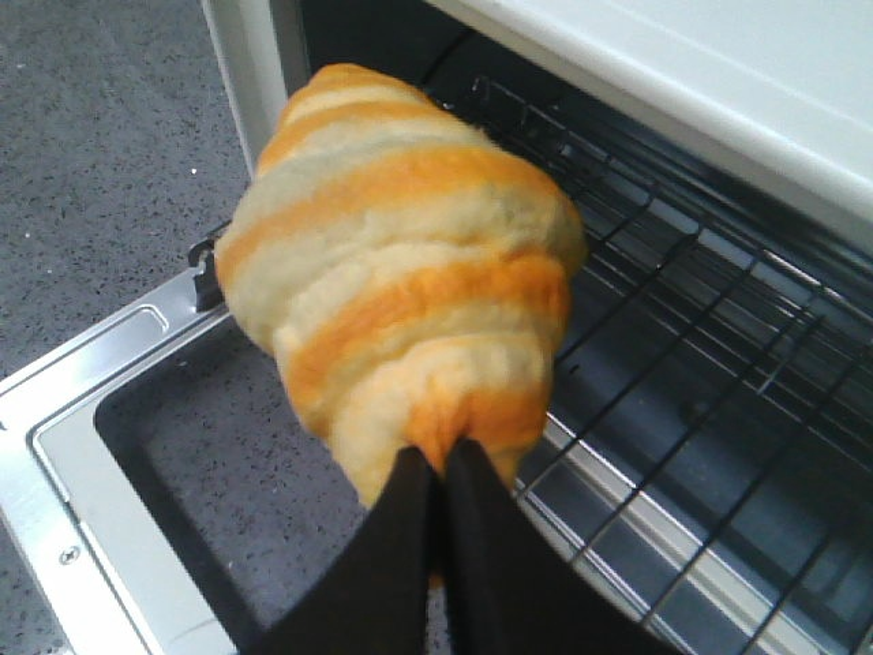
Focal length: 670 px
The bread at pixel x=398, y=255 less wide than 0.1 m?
Yes

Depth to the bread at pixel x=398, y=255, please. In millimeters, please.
115 mm

